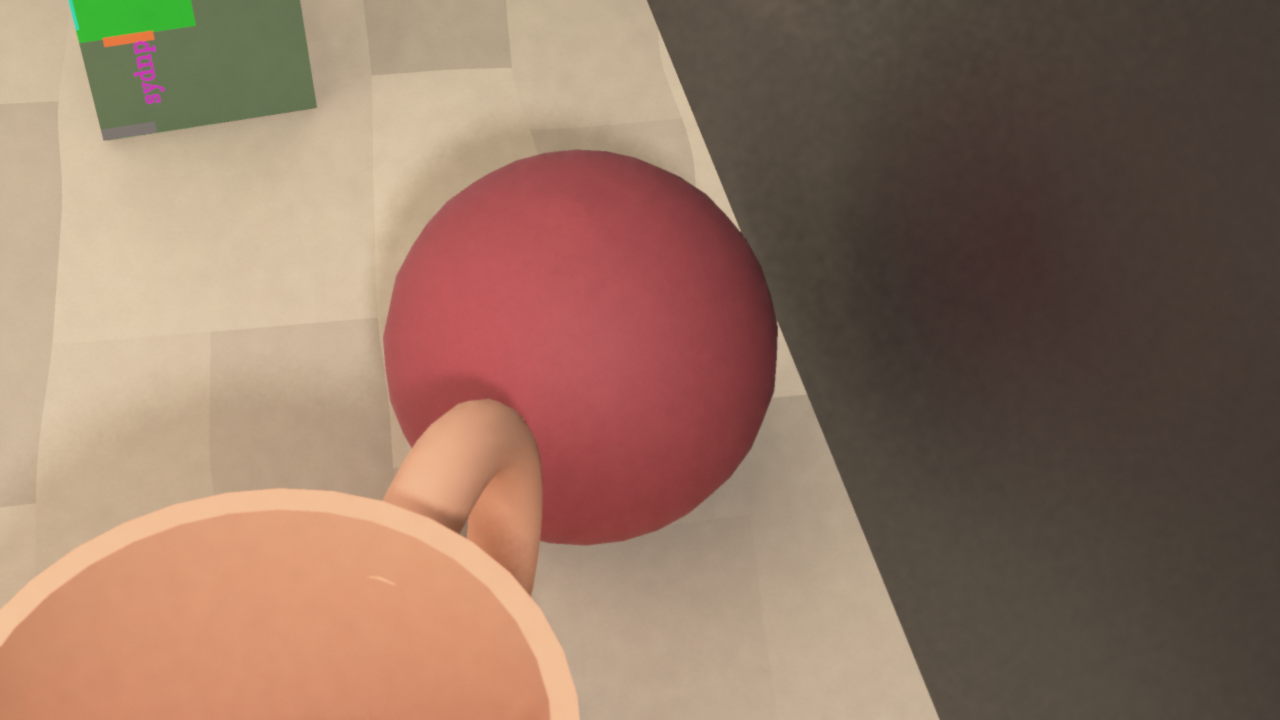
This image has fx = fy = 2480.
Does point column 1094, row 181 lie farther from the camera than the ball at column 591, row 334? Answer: no
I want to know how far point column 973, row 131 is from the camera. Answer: 278 millimeters
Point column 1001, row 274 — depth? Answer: 279 millimeters
